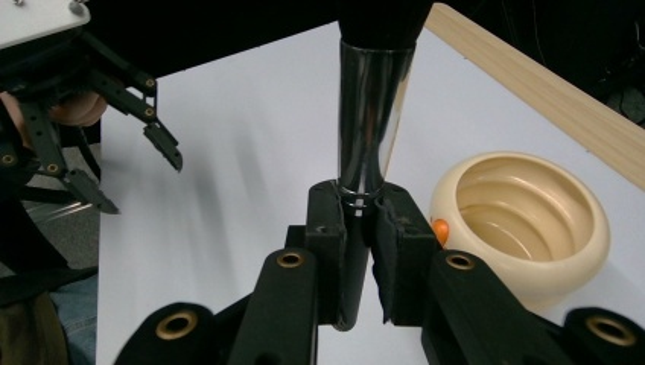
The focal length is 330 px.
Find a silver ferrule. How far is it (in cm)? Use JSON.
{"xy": [374, 69], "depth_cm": 6.8}
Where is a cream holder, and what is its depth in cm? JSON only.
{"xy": [517, 215], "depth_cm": 26.1}
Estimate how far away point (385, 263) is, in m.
0.082
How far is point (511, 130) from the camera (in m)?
0.367
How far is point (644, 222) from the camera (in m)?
0.286
